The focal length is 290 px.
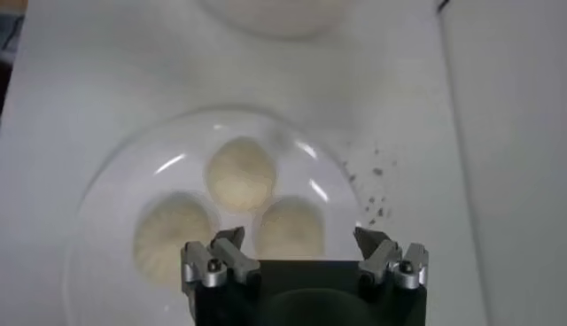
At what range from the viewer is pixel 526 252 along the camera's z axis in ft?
1.217

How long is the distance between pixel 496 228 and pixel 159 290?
449 mm

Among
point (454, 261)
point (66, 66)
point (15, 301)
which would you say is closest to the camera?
point (15, 301)

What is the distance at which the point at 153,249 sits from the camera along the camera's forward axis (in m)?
0.306

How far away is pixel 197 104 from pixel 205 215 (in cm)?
13.7

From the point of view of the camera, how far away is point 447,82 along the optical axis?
0.478 m

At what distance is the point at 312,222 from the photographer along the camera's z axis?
1.178 ft

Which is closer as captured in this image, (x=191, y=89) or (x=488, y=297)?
(x=191, y=89)

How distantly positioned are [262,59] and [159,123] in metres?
0.161

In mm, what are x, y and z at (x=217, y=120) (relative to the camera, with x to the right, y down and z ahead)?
(-79, -51, 333)

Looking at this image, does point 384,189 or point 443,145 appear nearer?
point 384,189

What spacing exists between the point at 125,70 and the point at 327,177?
0.279 m

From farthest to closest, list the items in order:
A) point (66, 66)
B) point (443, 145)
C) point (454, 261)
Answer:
point (443, 145), point (454, 261), point (66, 66)

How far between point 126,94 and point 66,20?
116 mm

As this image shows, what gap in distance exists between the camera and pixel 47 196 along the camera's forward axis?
0.298 meters

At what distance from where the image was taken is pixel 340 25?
0.447m

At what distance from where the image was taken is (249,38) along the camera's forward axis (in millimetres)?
400

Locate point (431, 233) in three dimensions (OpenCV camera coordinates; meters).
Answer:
(0.202, 0.097, 0.405)

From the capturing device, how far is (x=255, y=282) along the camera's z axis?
0.476ft

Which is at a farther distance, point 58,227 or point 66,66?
point 66,66

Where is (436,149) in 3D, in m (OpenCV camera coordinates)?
(0.228, -0.023, 0.440)

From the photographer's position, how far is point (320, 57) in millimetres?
424

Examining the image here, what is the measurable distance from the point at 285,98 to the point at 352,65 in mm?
123
